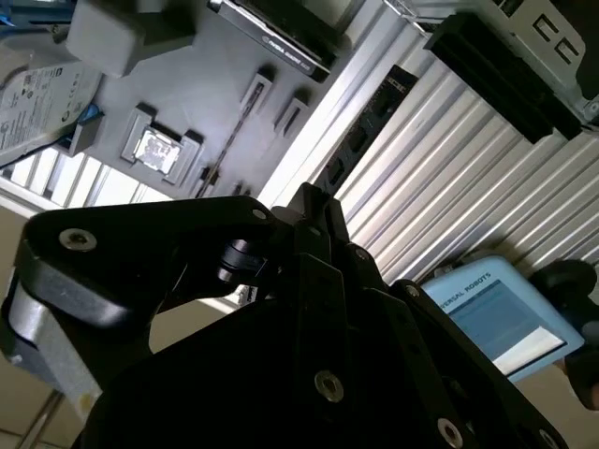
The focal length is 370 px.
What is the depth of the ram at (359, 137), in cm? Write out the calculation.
Physical size ~ 5.5 cm
Opposite edges: (324, 189), (406, 71)
Size in the image = sqrt((406 - 324)**2 + (189 - 71)**2) = 144 px
Depth = focal length * physical size / size in the image = 370 * 5.5 / 144 = 14.1 cm
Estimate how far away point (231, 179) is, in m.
0.367
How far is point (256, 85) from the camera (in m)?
0.304
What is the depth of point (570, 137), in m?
0.197
